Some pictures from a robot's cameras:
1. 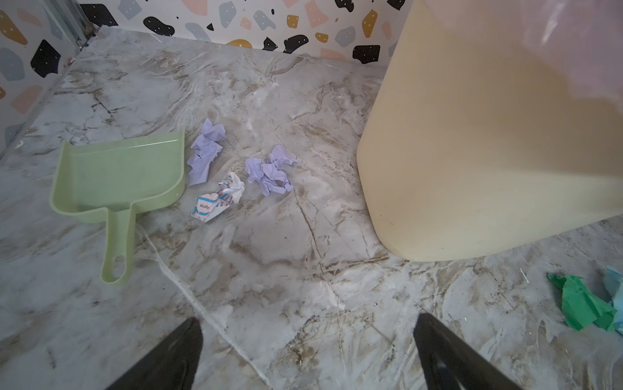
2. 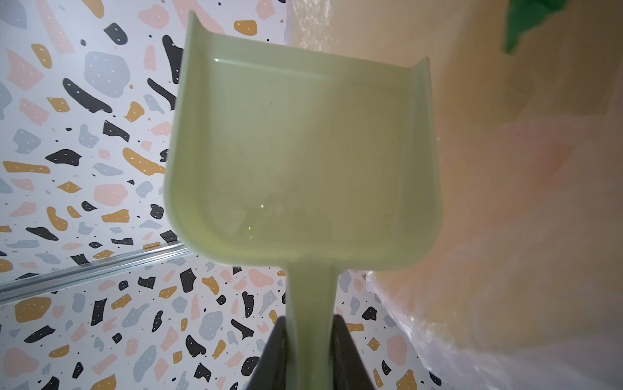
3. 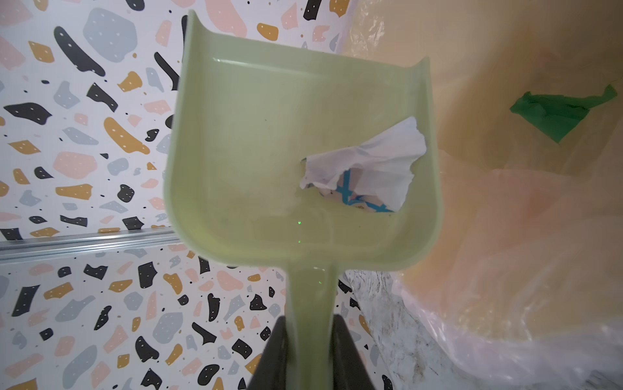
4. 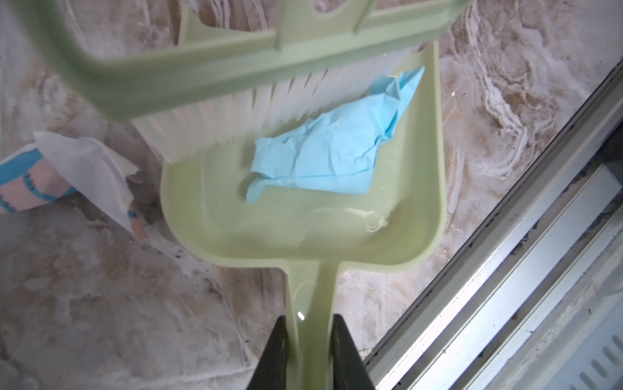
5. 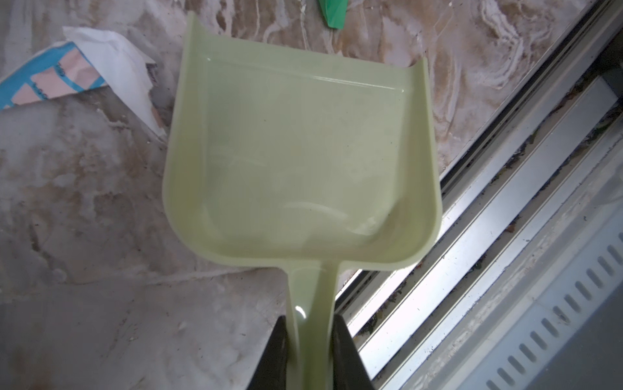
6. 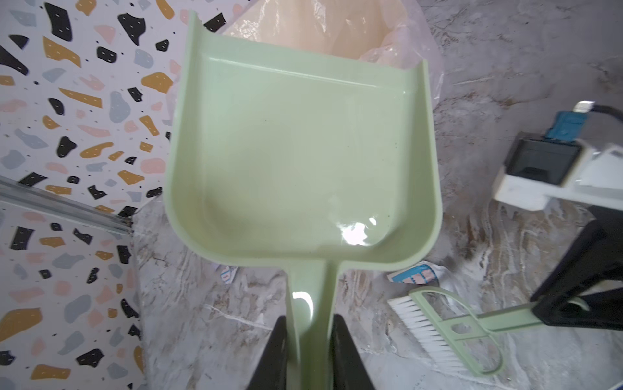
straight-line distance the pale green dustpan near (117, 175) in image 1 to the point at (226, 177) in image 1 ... 0.12 metres
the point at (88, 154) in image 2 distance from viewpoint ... 0.38 metres
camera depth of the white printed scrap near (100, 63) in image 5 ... 0.11 metres
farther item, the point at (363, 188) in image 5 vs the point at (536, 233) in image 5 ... the point at (536, 233) in image 5
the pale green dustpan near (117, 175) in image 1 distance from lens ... 0.26 metres
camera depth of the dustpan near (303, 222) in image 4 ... 0.11 metres
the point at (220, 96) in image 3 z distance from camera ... 0.12 metres
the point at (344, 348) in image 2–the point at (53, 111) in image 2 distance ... 0.50 metres
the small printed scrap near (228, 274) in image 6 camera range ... 0.45 metres
